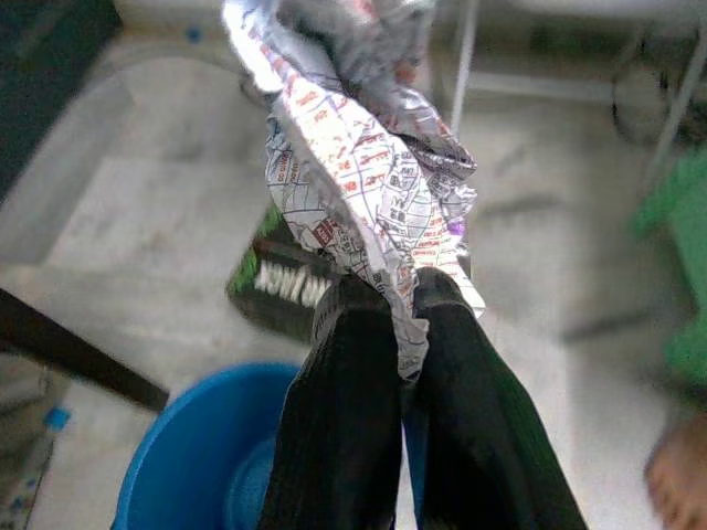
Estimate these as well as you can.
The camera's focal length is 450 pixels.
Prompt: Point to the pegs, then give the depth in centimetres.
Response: can't see any pegs

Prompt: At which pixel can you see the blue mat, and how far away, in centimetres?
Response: not in frame

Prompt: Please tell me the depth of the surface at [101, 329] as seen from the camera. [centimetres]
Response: 79.8

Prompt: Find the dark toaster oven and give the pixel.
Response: not in view

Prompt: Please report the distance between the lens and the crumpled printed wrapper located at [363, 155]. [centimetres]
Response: 7.4

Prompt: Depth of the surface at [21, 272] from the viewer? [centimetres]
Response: 85.6

